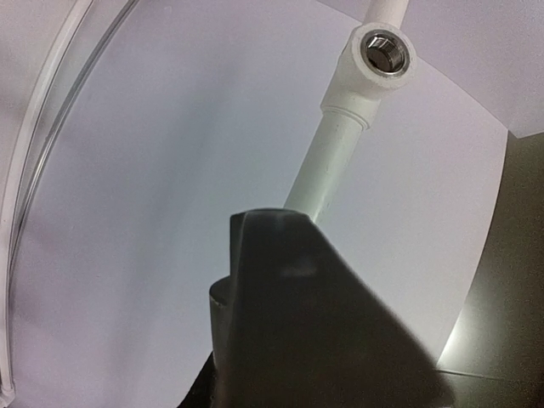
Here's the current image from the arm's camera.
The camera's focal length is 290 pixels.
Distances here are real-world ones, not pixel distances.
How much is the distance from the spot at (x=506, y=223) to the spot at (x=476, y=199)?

17.2 centimetres

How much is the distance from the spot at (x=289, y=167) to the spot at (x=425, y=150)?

29.8 centimetres

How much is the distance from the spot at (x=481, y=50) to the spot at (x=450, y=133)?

20.2 centimetres

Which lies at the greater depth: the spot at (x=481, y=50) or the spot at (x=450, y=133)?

the spot at (x=450, y=133)

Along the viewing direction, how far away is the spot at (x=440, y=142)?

54.8 centimetres

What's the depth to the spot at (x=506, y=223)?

60.2 centimetres

